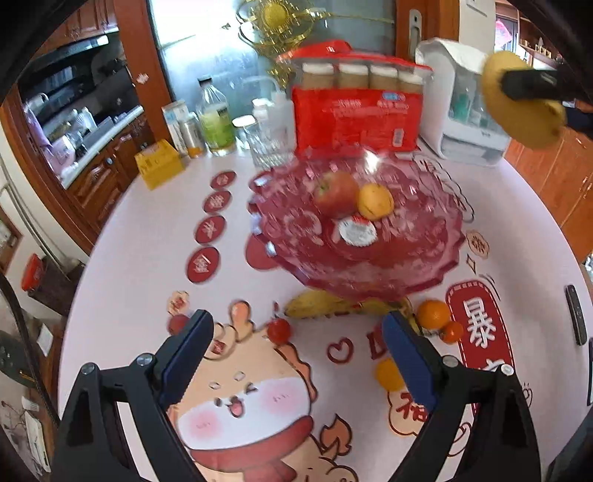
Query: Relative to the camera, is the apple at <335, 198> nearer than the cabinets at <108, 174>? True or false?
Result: True.
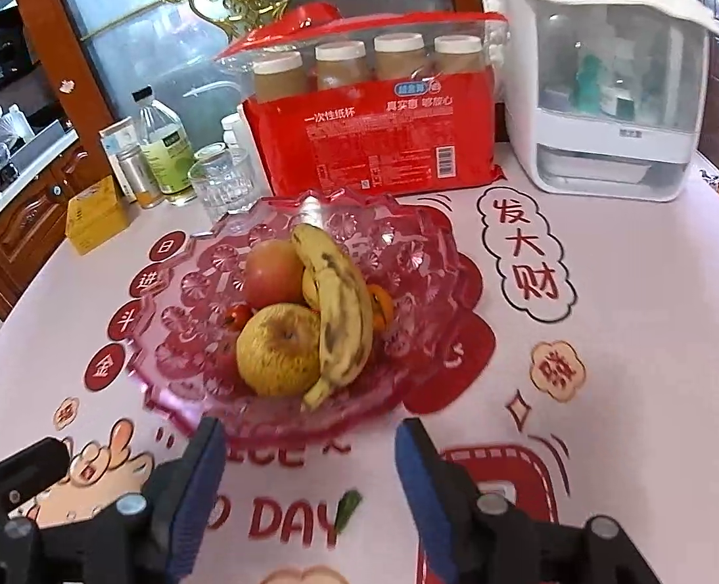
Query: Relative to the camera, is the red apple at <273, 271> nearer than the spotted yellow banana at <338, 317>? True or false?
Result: False.
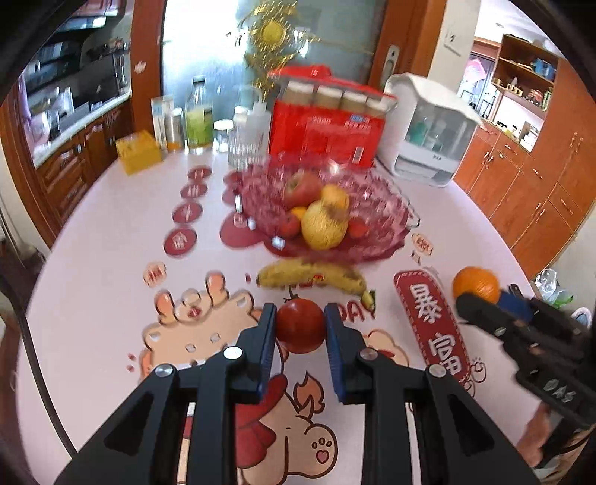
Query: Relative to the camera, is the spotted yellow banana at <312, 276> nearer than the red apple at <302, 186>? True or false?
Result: True.
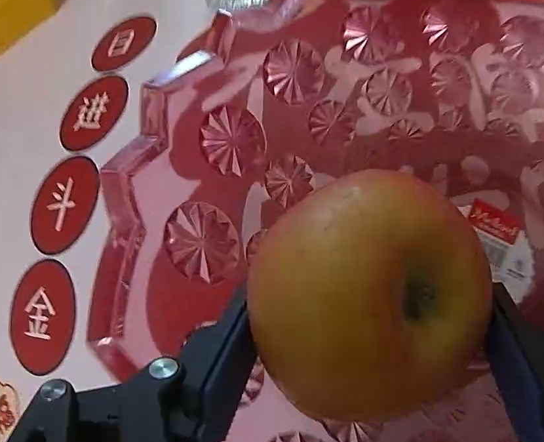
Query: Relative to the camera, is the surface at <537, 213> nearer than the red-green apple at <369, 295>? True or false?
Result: False.
